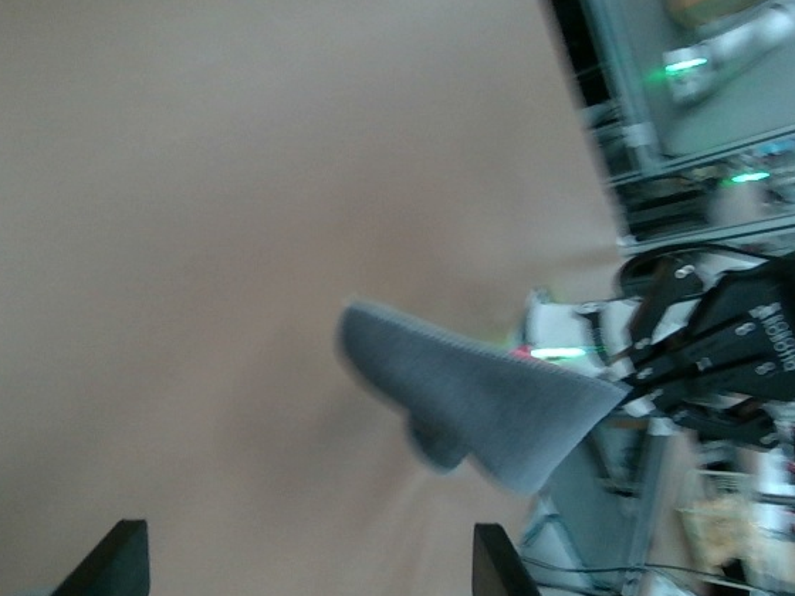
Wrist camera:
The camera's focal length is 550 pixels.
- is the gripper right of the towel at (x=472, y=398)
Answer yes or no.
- no
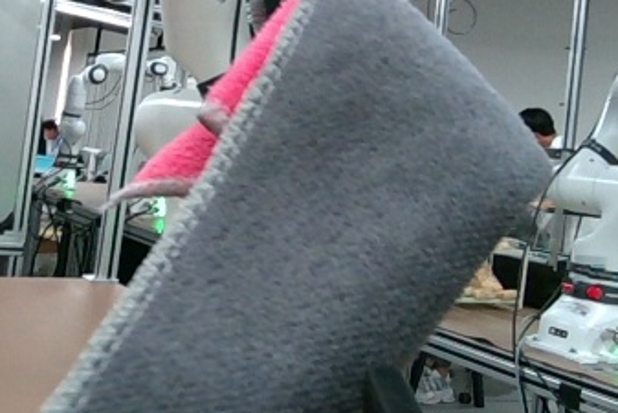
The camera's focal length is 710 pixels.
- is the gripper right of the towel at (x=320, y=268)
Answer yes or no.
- no
